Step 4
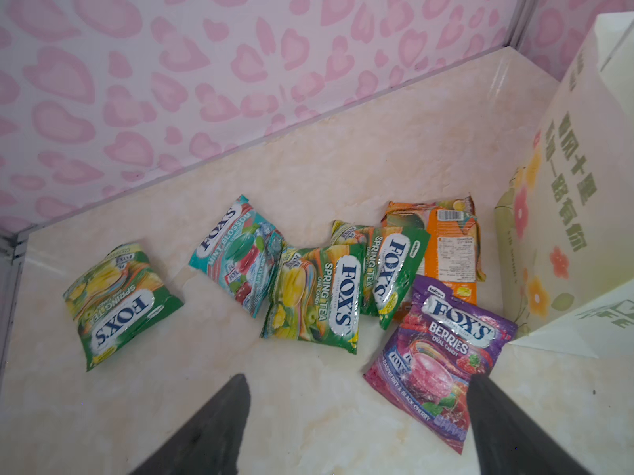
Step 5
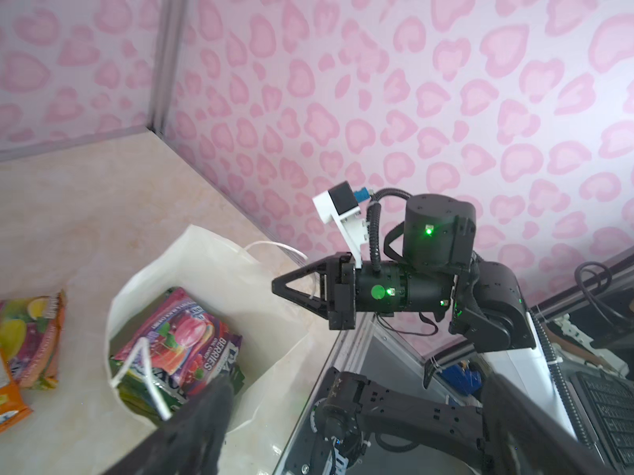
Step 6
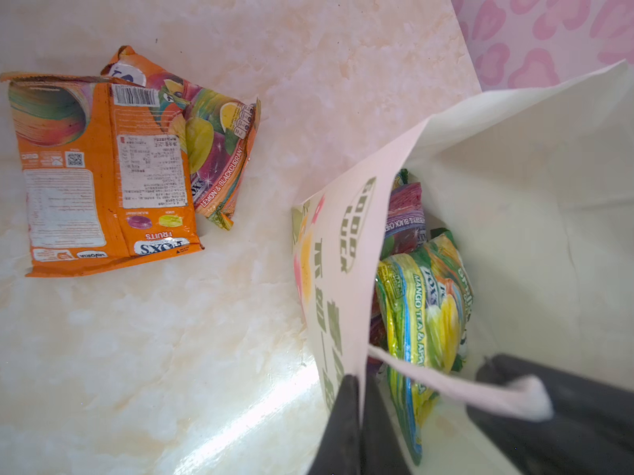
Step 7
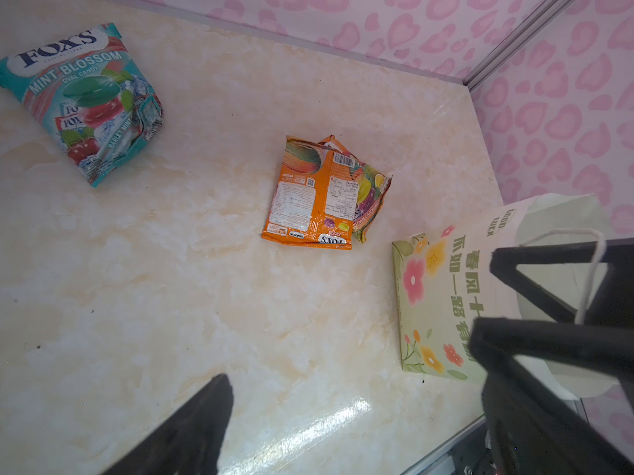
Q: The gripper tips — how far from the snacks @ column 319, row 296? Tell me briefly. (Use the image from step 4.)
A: approx 26.6 cm
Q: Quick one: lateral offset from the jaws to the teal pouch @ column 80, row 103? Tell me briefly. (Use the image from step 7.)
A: About 30.6 cm to the left, I think.
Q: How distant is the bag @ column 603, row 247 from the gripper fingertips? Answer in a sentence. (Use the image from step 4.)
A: I'd put it at 21.1 cm.
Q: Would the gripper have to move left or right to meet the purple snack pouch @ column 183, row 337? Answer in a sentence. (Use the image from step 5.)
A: For the purple snack pouch @ column 183, row 337, it's left.
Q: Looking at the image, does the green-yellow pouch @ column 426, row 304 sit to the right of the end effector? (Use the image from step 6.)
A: Yes.
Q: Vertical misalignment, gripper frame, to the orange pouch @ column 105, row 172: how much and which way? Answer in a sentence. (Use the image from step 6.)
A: That's 3.3 cm up, gripper frame.
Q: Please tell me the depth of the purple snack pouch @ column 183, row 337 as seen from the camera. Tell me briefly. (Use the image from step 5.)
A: 36.6 cm, roughly.
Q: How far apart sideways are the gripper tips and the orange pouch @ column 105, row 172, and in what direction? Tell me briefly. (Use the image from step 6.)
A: Estimate: 20.9 cm to the left.
